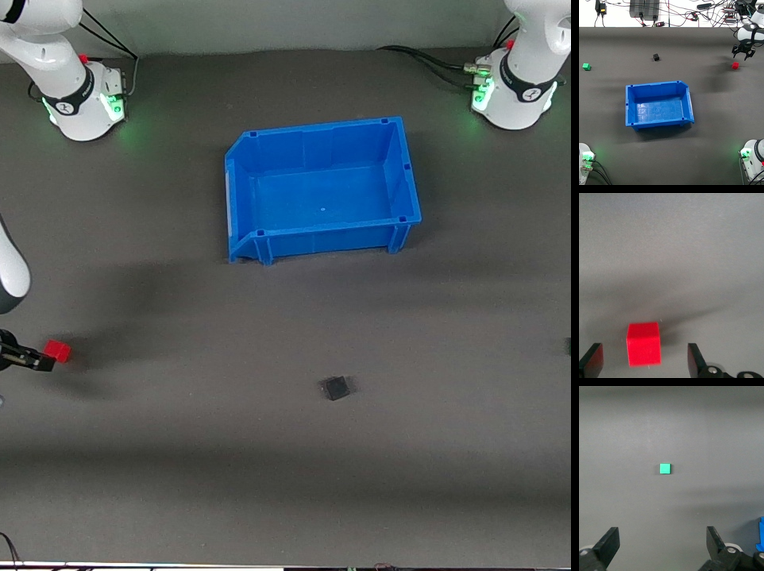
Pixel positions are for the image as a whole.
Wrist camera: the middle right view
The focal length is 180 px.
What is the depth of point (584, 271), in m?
0.188
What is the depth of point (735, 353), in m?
0.222
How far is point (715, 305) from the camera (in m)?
0.205
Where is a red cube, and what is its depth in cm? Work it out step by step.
Pixel: (644, 344)
Edge pixels: (642, 323), (645, 366)
Apparent size = √((645 - 642)² + (366 - 323)²) = 43 px
Actual size ≈ 4.6 cm
Distance = focal length × actual size / apparent size = 180 × 4.6 / 43 = 19.3 cm
